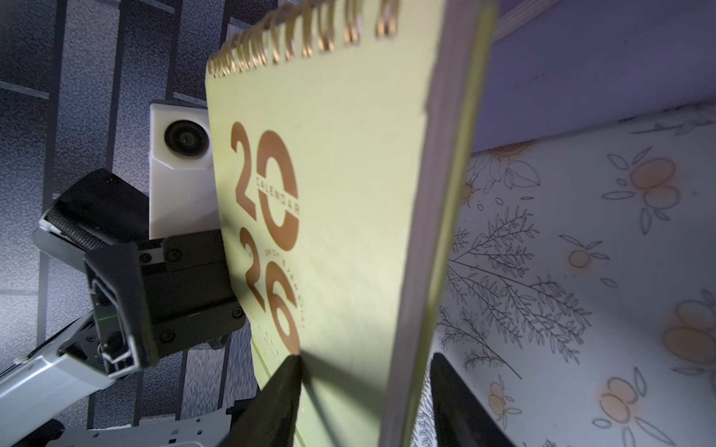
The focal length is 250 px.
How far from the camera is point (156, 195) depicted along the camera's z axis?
0.499 ft

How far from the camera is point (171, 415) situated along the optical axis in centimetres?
62.8

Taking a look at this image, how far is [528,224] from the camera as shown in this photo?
0.147 metres

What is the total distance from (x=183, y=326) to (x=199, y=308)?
0.012 m

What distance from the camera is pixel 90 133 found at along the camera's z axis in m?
0.497

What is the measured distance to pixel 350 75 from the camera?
50mm

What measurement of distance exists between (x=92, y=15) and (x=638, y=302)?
2.717ft

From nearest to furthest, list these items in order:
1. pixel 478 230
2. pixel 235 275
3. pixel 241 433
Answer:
pixel 241 433
pixel 235 275
pixel 478 230

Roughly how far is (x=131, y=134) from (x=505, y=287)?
27.70 inches

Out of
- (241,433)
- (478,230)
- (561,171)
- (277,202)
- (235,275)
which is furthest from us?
(478,230)

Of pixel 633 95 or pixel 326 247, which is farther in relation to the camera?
pixel 633 95

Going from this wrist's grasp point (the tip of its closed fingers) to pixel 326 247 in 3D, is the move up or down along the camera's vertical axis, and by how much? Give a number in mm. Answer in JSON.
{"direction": "up", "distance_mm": 45}

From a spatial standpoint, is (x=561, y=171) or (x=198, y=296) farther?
(x=198, y=296)

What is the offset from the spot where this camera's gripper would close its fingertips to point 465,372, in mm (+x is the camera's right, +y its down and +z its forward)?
(72, 44, 78)

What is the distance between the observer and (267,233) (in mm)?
99

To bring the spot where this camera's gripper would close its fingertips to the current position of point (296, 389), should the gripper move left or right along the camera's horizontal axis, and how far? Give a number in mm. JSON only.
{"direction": "left", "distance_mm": 24}

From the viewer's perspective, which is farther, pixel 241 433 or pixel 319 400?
pixel 319 400

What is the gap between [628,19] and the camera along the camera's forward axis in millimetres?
113

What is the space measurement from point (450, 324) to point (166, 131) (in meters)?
0.221

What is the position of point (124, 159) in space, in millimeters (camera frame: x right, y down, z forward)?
(-492, -128, 519)

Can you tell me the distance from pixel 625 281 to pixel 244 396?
826mm

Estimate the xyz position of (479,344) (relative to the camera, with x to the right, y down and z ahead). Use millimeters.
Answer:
(79, 74, 167)

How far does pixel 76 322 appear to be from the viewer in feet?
0.723

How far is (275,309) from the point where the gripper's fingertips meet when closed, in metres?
0.044

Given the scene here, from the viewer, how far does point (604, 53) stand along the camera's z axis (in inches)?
4.75

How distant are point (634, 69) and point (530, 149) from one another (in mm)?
50

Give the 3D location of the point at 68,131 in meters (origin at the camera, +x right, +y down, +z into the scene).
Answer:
(-0.569, -0.170, 0.486)
